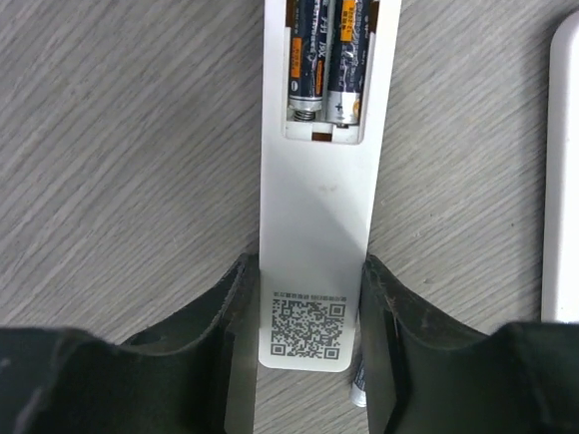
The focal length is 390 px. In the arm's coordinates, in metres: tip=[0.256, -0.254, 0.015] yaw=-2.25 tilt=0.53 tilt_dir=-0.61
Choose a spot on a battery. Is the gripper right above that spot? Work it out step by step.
Battery: at (350, 18)
Spot straight below the gripper: (310, 262)
Offset right in the image ≈ 0.011 m
Offset up in the image ≈ 0.082 m
Image right, in the arm's axes = (cos(yaw), sin(yaw)) = (cos(-2.25), sin(-2.25)) = (-0.628, -0.778)
Image up, in the arm's axes = (-sin(yaw), cos(yaw)) = (0.778, -0.628)
Move = offset right × image right + offset up × image up = 0.011 × (-0.628, -0.778) + 0.082 × (0.778, -0.628) = (0.057, -0.060) m
Goal = tip + move = (0.256, -0.254) + (0.057, -0.060) = (0.313, -0.314) m
Length of the move = √(0.057² + (-0.060)²) = 0.083 m
Lined up (within 0.02 m)? 0.083 ≥ 0.02, so no
